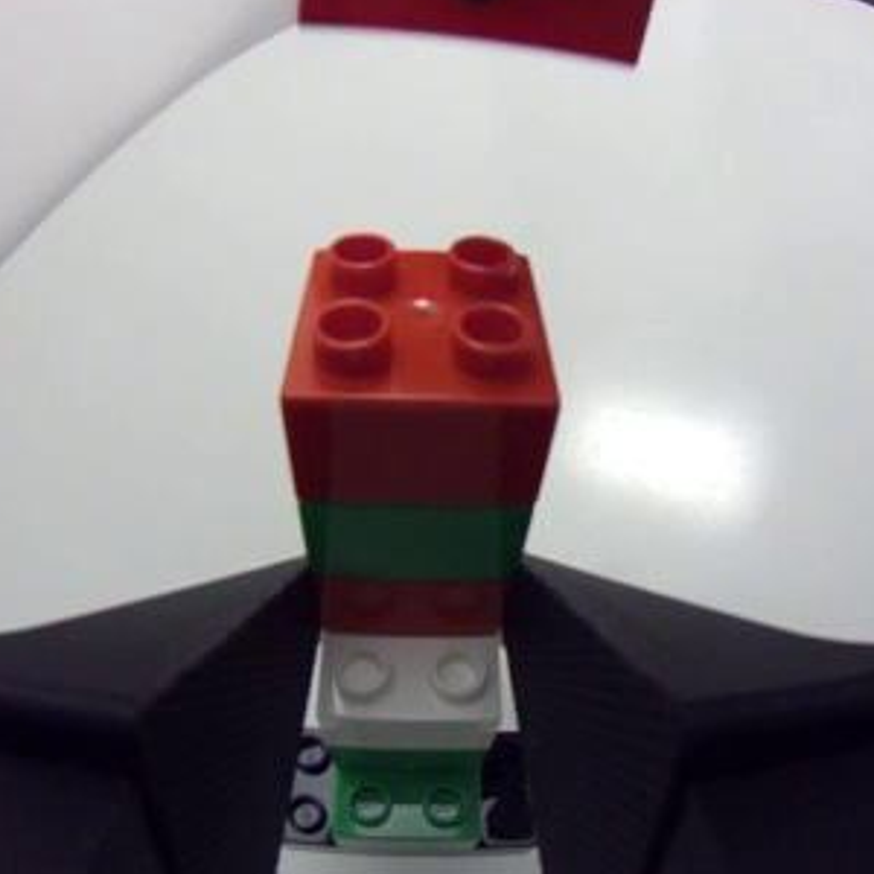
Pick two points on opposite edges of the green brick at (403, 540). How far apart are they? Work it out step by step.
Actual size ≈ 3.1 cm
Endpoints: (303, 538), (521, 544)
Size in the image = √((521 − 303)² + (544 − 538)²) = 218 px
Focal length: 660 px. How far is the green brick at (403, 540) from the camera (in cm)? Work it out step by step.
Distance = focal length × actual size ÷ size in the image = 660 × 3.1 ÷ 218 = 9.4 cm
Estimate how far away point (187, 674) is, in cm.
5.0
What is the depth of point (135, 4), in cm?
59.6
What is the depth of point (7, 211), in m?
0.556
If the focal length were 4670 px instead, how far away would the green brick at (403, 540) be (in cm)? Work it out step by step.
Distance = focal length × actual size ÷ size in the image = 4670 × 3.1 ÷ 218 = 66.4 cm
